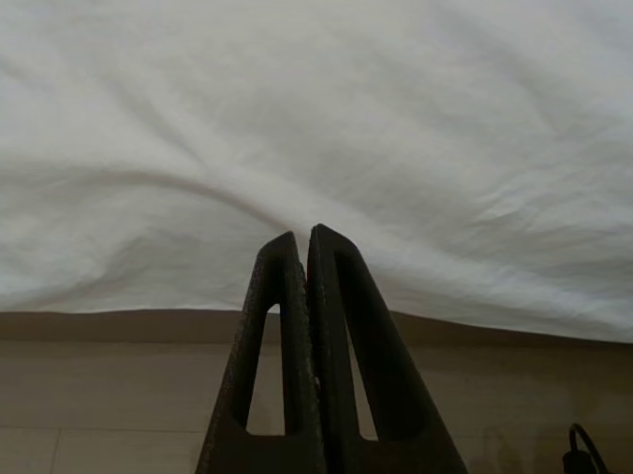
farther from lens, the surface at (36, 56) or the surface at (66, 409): the surface at (66, 409)
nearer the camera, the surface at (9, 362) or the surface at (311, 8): the surface at (311, 8)
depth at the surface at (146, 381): 79.8 cm
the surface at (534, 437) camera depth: 79.1 cm
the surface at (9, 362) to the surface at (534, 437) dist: 70.5 cm
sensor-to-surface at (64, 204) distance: 37.3 cm
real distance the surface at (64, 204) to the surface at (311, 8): 18.9 cm
